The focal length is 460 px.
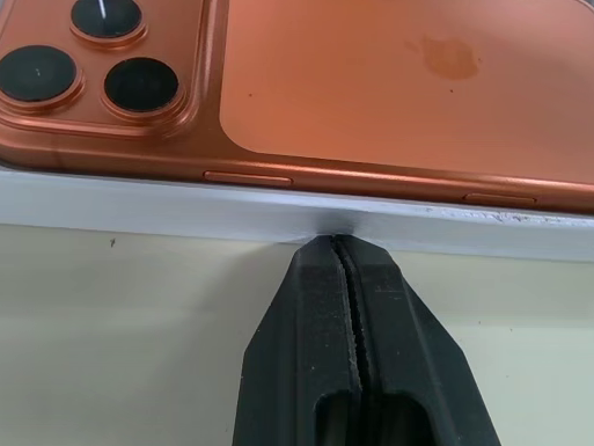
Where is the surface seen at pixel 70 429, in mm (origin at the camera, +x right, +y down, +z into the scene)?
(-40, 37, 81)

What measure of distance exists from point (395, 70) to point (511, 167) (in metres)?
0.03

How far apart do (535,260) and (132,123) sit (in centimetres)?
9.6

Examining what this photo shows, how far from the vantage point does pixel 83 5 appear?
0.289 feet

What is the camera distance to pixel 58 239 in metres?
0.09

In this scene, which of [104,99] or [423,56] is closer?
[104,99]

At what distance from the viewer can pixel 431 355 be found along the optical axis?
0.206 ft

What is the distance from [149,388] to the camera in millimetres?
86

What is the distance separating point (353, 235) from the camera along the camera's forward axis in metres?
0.10

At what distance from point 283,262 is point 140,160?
3.8cm

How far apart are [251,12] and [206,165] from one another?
1.65 inches

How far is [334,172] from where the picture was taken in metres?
0.09

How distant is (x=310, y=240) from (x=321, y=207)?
1.5 centimetres

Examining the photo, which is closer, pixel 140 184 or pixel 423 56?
pixel 140 184

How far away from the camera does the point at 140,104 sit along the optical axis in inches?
3.18

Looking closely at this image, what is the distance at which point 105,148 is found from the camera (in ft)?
0.26

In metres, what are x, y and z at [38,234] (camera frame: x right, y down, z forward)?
(-0.053, 0.002, 0.093)

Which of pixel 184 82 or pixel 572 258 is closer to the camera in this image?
pixel 184 82

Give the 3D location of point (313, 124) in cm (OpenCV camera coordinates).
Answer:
(0.3, -1.9, 8.9)

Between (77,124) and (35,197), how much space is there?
17mm

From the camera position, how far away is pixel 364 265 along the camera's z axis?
0.08m
